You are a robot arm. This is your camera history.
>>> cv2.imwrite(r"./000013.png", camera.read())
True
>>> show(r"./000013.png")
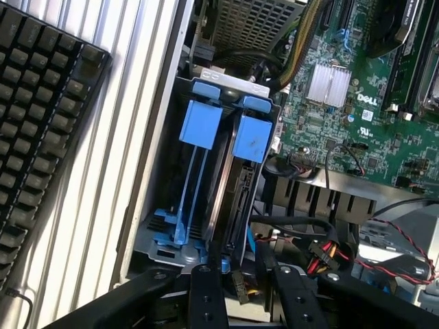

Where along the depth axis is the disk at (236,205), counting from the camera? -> Around 7.1 inches.
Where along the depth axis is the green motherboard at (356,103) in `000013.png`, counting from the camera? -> About 12.6 inches from the camera.
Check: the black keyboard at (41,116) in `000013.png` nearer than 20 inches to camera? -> yes
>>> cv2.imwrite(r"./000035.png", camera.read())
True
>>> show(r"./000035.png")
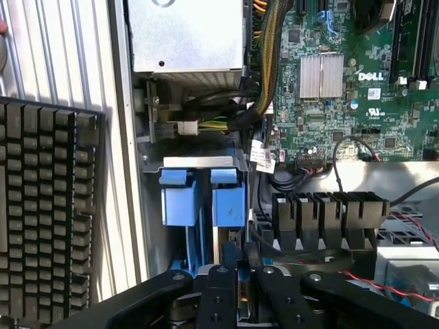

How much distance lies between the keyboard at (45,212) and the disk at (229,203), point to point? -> Looks like 10.5 inches.
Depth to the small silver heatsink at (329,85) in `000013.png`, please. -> Somewhere near 12.1 inches.
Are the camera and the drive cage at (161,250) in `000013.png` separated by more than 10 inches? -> no
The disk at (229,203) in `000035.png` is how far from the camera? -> 7.0 inches from the camera.
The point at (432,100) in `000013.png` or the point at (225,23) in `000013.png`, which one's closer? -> The point at (225,23) in `000013.png` is nearer the lens.
